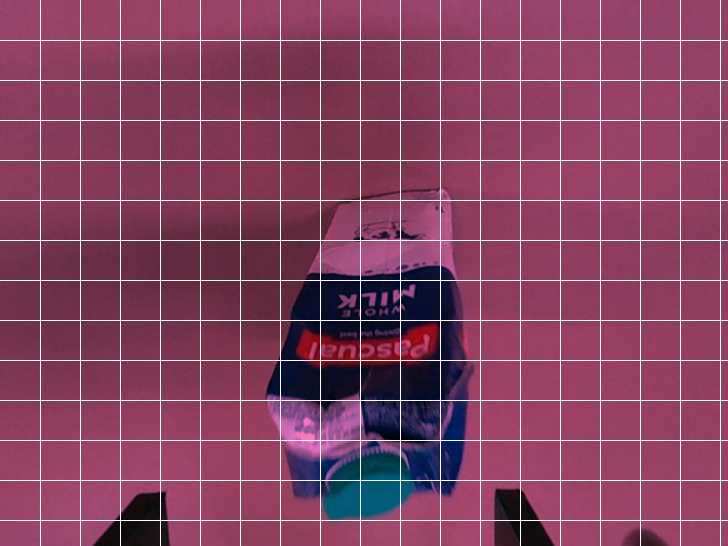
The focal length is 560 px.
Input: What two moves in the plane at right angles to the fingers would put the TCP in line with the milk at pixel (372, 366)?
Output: Right: 1.3 cm and up: 2.9 cm
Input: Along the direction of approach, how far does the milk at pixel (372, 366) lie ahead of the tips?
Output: 4.6 cm
